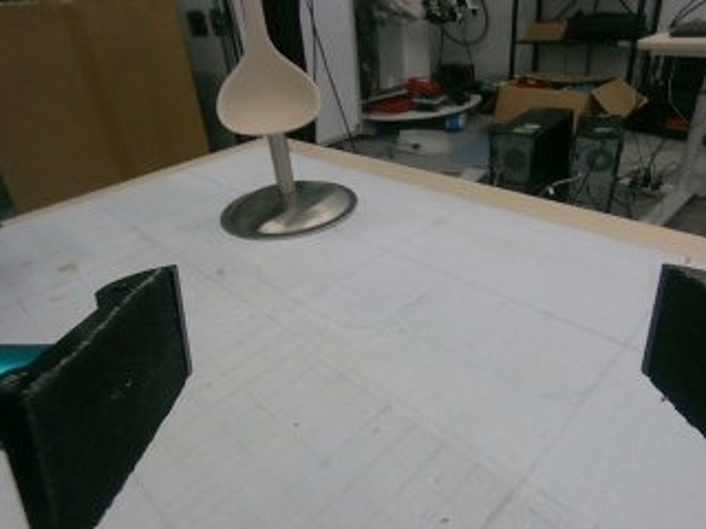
Query: Determine whether the surface at x=576, y=415 is positioned at a distance of less than 38 centimetres from the camera.
Result: yes
Query: Which is at less depth: the surface at x=700, y=170 or the surface at x=206, y=364?
Result: surface at x=206, y=364
Query: Tell me the distance from the camera to the surface at x=629, y=505. Give it in centimetres.
Result: 20.6
Query: Need to know the nearer one: the surface at x=80, y=505 or the surface at x=111, y=36.
Result: surface at x=80, y=505
Query: What depth would a depth sensor at the camera report for the surface at x=102, y=468? Give it in centimetres.
Result: 6.6
Query: How far off is the surface at x=629, y=505 from the surface at x=576, y=415? Give it in centimetres.
Result: 5.2
Query: In three-dimensional space, how far apart are the surface at x=206, y=364 and the surface at x=700, y=170? Give it in centimetres.
Result: 237.7
